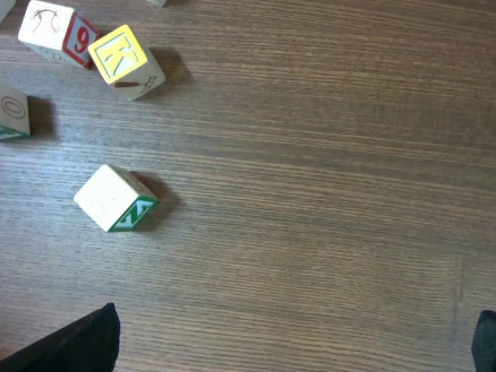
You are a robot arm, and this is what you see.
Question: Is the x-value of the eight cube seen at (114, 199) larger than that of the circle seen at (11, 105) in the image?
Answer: yes

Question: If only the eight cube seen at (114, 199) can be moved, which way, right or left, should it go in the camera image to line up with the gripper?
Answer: right

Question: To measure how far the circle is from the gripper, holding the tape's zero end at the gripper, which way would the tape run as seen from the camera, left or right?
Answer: left

